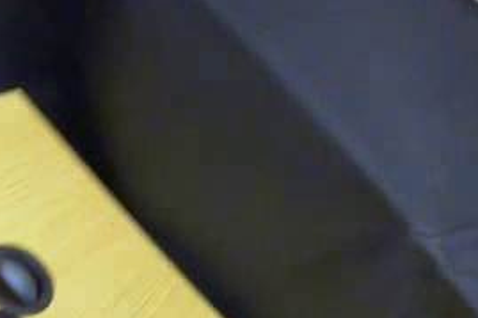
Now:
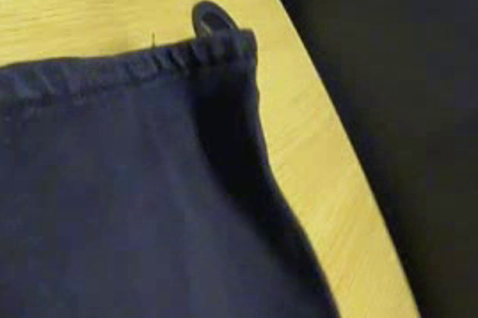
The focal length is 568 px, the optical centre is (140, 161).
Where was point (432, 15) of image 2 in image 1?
[244, 165]
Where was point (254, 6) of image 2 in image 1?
[63, 216]
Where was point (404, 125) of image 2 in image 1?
[251, 275]
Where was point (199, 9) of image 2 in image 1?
out of view
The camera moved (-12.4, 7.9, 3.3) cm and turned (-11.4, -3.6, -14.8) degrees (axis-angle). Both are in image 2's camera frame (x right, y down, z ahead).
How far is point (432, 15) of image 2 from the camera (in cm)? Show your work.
In image 1: (244, 165)
Lens distortion: too large to triangulate
Depth ≈ 42.4 cm
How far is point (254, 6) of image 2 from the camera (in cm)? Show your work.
In image 1: (63, 216)
Lens distortion: too large to triangulate
Depth ≈ 41.2 cm
